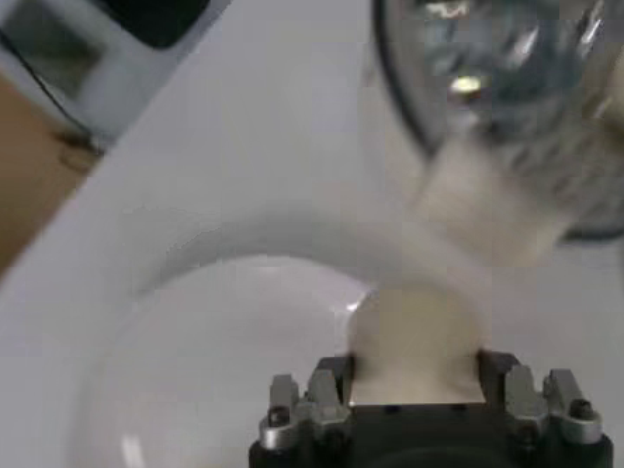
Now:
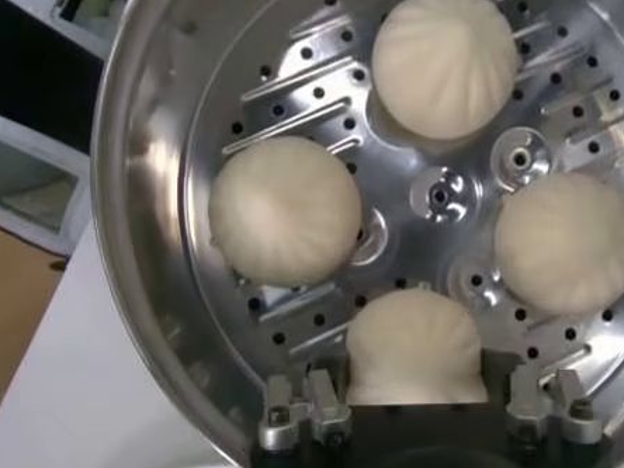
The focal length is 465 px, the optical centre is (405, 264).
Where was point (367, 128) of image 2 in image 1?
out of view
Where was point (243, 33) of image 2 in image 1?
out of view
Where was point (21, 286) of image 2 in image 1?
[3, 156]
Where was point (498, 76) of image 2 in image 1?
out of view
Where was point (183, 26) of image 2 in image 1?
out of view
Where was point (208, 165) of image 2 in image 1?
out of view
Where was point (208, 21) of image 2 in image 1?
out of view
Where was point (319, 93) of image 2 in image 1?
out of view
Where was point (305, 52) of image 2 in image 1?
out of view
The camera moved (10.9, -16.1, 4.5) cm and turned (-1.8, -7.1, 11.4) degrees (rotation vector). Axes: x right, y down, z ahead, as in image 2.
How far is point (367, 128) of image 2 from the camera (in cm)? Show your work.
Same point in image 1: out of view, so can't triangulate
Depth by eye ≈ 26.0 cm
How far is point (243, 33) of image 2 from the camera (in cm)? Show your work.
Same point in image 1: out of view, so can't triangulate
Depth by eye ≈ 24.8 cm
